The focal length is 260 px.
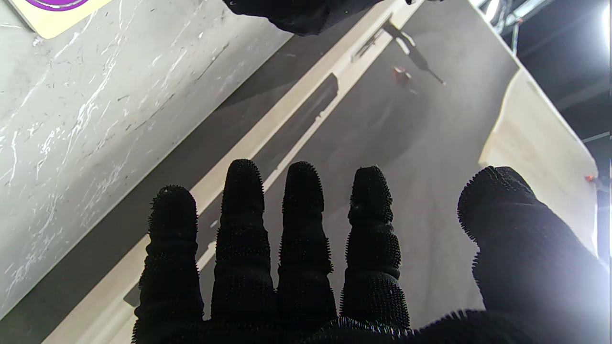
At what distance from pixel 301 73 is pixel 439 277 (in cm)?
56.3

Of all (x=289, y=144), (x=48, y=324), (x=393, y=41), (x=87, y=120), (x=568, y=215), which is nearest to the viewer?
(x=87, y=120)

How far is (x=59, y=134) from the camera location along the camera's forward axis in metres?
0.203

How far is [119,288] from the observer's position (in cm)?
36.8

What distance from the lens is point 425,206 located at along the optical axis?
637 millimetres

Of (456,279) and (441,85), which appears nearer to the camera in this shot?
(456,279)

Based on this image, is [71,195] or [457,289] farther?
[457,289]

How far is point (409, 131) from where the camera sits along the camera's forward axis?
27.05 inches

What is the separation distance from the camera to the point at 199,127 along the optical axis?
1.554 feet

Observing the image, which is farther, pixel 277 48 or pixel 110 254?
pixel 277 48

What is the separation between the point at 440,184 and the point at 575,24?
4.046 meters

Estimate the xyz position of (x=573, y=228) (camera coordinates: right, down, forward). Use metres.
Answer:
(0.926, 0.179, 0.874)

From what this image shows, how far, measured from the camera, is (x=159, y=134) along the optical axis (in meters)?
0.362

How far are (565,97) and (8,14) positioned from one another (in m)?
4.444

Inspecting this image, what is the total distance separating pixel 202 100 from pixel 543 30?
15.090 feet

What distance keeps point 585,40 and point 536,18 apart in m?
0.684

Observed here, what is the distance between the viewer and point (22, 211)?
0.225 meters

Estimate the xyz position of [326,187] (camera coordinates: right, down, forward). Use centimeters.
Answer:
(5.1, 2.6, 55.0)

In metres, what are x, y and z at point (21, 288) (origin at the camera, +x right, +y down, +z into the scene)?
(-0.341, 0.138, 0.309)

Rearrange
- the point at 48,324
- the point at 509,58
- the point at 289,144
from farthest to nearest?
the point at 509,58
the point at 289,144
the point at 48,324

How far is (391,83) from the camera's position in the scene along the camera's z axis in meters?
0.711

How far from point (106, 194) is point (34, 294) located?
0.157 m

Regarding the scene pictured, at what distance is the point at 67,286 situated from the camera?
34.6 centimetres
